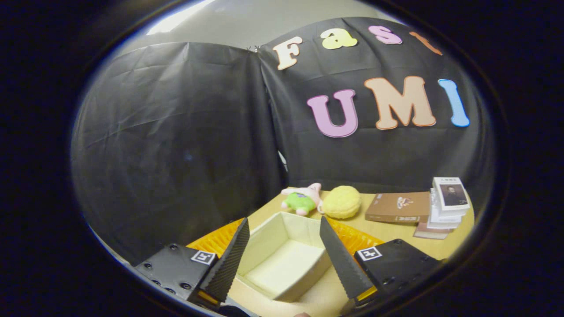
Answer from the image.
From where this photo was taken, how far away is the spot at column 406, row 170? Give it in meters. Roughly 0.608 metres.
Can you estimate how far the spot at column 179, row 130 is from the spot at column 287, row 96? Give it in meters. Roughly 0.809 metres.
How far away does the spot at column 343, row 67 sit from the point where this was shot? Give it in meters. Roughly 0.642 metres.
